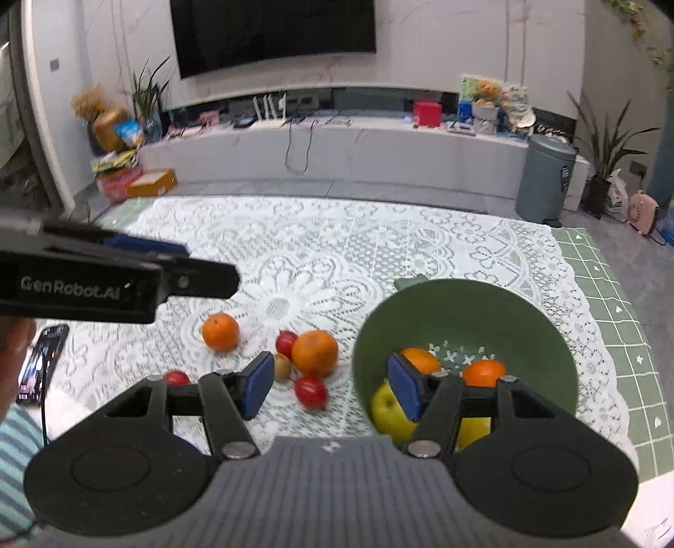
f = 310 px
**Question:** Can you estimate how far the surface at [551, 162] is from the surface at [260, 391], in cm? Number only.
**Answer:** 148.4

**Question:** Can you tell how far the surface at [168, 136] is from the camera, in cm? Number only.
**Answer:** 176.2

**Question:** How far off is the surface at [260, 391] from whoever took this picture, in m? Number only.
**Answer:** 0.114

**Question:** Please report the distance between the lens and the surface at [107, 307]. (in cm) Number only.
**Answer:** 7.9

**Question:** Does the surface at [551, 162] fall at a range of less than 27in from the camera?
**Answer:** nope

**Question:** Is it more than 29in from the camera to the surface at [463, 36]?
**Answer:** yep

